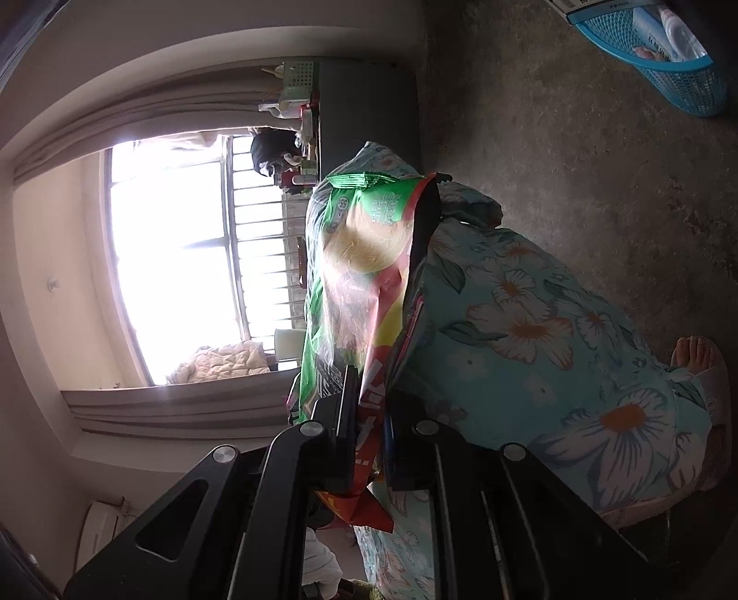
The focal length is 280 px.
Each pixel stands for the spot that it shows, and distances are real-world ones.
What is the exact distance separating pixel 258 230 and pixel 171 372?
1.45m

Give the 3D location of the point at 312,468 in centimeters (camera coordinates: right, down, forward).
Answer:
(-1.5, 4.7, 7.1)

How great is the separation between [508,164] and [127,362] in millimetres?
3567

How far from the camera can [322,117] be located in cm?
90.8

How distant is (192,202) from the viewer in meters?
2.14

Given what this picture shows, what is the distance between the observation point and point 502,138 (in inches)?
23.16

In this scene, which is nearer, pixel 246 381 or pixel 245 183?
pixel 246 381

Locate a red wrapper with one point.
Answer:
[369, 462]

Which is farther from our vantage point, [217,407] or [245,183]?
[245,183]

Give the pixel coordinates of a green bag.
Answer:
(355, 259)

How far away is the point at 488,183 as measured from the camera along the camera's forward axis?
2.267ft

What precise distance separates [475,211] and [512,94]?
0.50 meters

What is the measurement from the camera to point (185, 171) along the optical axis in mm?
2001

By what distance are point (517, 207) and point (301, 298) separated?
2234 millimetres

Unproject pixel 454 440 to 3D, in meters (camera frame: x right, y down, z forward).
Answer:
(0.025, 0.038, 0.071)

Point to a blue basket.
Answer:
(669, 69)

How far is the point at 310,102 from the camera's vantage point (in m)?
0.93

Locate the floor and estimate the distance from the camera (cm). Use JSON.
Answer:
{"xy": [577, 162], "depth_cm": 39.5}

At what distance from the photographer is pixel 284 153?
1.32 metres

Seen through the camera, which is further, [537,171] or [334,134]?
[334,134]

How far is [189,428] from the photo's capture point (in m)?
1.42
